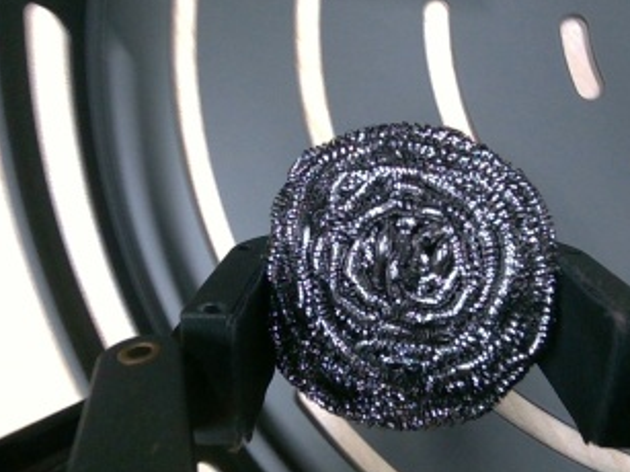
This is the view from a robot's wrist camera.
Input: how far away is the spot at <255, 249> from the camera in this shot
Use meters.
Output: about 0.093 meters
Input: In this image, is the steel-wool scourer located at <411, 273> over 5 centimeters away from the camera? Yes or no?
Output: yes
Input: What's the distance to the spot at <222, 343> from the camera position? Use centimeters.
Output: about 6.5 centimeters
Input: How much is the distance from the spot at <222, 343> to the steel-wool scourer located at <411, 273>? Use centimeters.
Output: about 3.0 centimeters
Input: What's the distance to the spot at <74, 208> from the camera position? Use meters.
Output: about 0.152 meters
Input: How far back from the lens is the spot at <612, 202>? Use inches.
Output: about 4.7 inches
